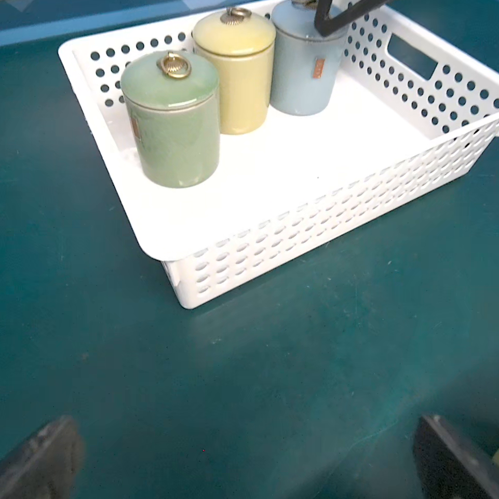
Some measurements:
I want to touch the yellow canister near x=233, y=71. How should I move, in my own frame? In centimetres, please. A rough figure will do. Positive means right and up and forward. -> [-1, 6, 27]
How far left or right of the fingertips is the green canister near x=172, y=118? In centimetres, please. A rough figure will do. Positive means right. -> -6
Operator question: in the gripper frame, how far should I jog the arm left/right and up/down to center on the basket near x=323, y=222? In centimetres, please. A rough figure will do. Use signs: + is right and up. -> [5, -3]
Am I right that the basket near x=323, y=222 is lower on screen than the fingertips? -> nope
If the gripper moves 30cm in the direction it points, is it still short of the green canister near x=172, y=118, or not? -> nope
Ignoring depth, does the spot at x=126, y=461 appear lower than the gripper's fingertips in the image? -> yep
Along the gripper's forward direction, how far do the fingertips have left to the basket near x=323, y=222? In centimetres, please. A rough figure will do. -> 17
